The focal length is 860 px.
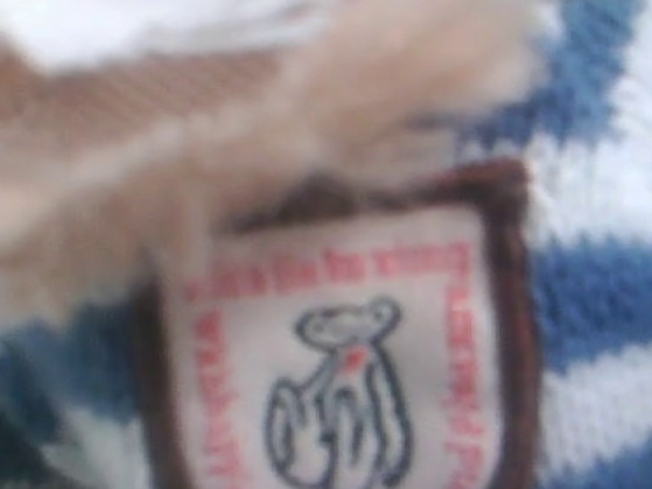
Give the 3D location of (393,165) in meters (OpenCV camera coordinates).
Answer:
(0.005, -0.006, 0.063)

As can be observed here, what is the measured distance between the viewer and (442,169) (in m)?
0.063

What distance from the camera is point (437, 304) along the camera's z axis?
0.202 ft

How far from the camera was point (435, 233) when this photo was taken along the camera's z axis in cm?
6.2

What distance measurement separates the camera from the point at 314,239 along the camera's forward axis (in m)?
0.064

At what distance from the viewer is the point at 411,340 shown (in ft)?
0.202

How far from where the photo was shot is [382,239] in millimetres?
63

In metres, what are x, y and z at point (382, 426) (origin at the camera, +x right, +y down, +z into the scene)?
(0.004, 0.013, 0.062)

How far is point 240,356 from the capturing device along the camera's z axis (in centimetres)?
6.4

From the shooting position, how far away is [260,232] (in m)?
0.064

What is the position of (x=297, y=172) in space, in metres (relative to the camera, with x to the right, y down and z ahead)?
(-0.002, -0.005, 0.064)

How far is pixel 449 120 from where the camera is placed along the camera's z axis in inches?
2.50
